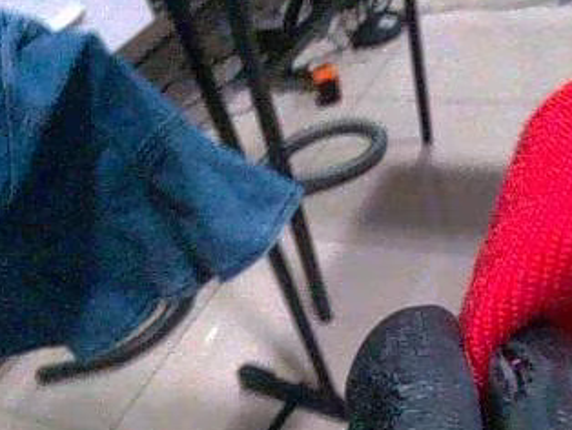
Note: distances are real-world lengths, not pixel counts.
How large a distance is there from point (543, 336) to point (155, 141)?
544mm

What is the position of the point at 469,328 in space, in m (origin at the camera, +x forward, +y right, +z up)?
(0.077, 0.019, -0.012)

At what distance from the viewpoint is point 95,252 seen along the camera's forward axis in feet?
2.18

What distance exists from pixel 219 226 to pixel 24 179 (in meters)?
0.14

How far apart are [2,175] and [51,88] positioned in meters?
0.07

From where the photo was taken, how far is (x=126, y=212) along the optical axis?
0.64 meters

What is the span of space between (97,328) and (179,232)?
138 millimetres

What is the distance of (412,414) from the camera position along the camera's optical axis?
64 mm

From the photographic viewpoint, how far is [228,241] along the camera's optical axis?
589 mm

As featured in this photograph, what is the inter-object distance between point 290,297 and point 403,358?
92.5 cm

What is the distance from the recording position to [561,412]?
6.3 centimetres

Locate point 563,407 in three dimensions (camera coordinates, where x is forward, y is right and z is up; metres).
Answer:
(0.064, 0.025, -0.017)

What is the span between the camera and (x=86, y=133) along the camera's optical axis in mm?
606

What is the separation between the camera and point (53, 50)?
0.55 meters

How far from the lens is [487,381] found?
0.07 m

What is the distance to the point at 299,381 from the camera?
119.5 centimetres

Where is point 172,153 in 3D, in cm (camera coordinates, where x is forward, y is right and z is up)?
(59.7, -8.5, 4.5)
